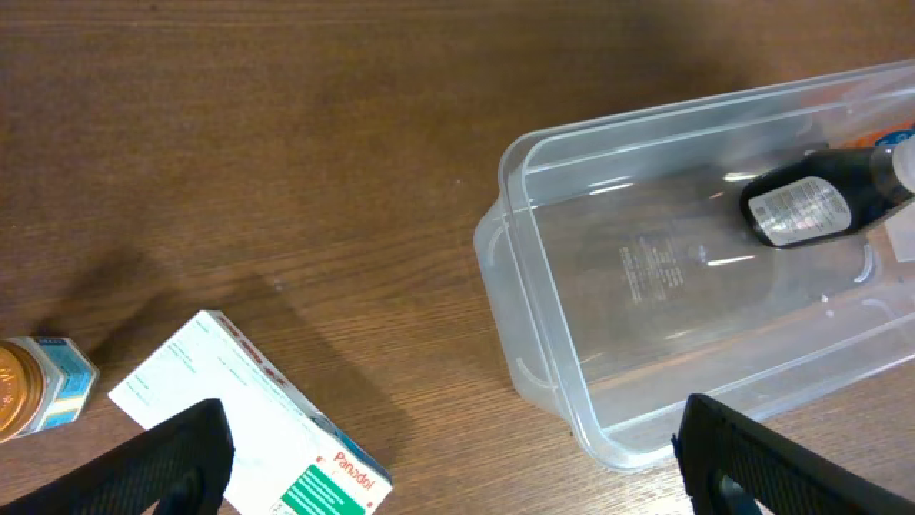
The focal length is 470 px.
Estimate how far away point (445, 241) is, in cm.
27.0
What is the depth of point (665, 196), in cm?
30.8
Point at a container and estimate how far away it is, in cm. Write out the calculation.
Location: (49, 376)
Opposite edges: (49, 338), (49, 428)
Size in the image = 428 − 338 = 90 px
Actual size ≈ 3.7 cm
Depth = focal length × actual size ÷ size in the image = 470 × 3.7 ÷ 90 = 19.3 cm
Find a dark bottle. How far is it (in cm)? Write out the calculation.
Location: (827, 195)
Opposite edges: (821, 150), (842, 235)
Size in the image = √((842 − 821)² + (235 − 150)²) = 88 px
Actual size ≈ 4.9 cm
Depth = focal length × actual size ÷ size in the image = 470 × 4.9 ÷ 88 = 26.2 cm
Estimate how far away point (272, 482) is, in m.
0.200
